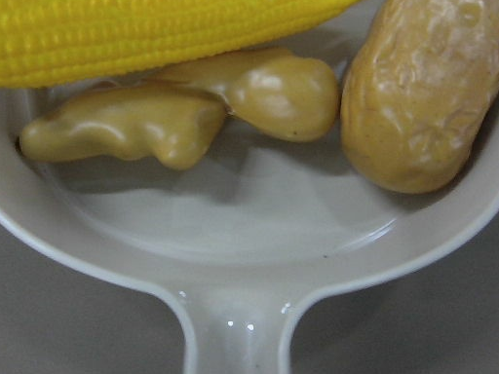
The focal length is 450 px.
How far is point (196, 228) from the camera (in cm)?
20.3
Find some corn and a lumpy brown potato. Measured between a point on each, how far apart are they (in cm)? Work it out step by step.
Corn: at (38, 13), depth ~ 15.7 cm
Lumpy brown potato: at (423, 80), depth ~ 16.6 cm
Difference in the image plane ~ 13.9 cm
Depth difference = 16.6 - 15.7 = 0.9 cm
Total distance = sqrt(difference in the image plane**2 + depth difference**2) = sqrt(13.9**2 + 0.9**2) = 13.9 cm
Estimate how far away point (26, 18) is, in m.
0.156
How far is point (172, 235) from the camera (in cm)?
20.3
